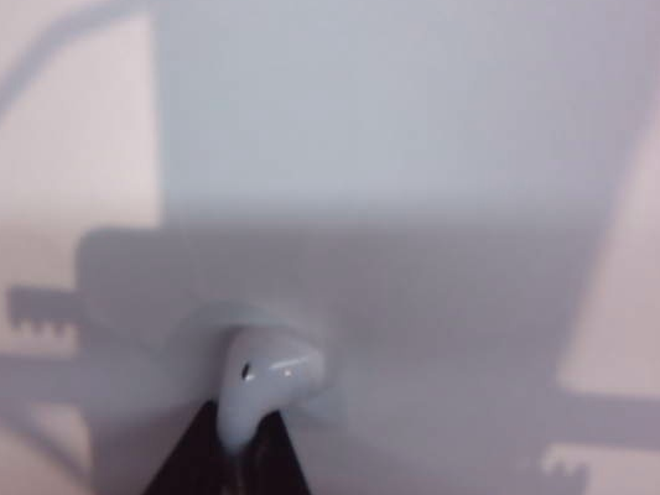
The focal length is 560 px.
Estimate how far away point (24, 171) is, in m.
0.10
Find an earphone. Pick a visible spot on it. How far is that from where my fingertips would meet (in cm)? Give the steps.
Where the fingertips would meet: pixel (243, 426), depth ≈ 9.6 cm
Earphone: pixel (263, 375), depth ≈ 9.0 cm
Forward = object depth - fingertip depth = 9.0 - 9.6 = -0.6 cm
Right of the fingertips ≈ 0.4 cm
Down from the fingertips ≈ -1.0 cm
Straight-line distance = √(forward² + right² + down²) = √((-0.6)² + 0.4² + (-1.0)²) = 1.2 cm
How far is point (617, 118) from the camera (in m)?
0.09
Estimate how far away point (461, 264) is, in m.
0.10
